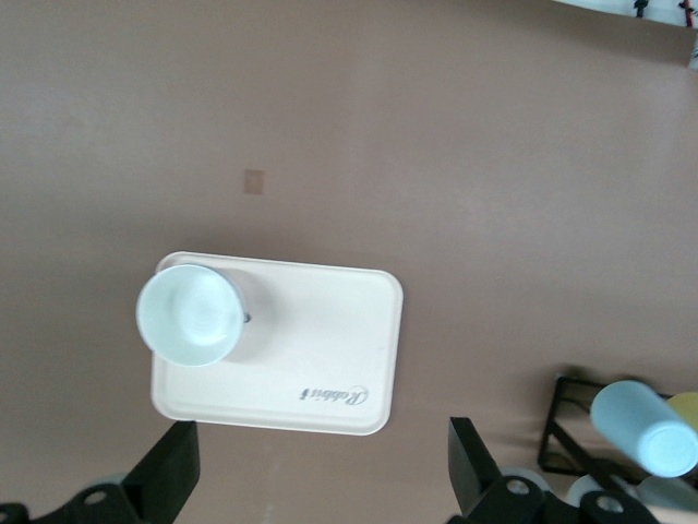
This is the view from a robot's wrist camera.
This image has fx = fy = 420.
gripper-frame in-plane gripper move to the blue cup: right 0.292 m; down 0.115 m
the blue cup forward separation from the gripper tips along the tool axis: 0.232 m
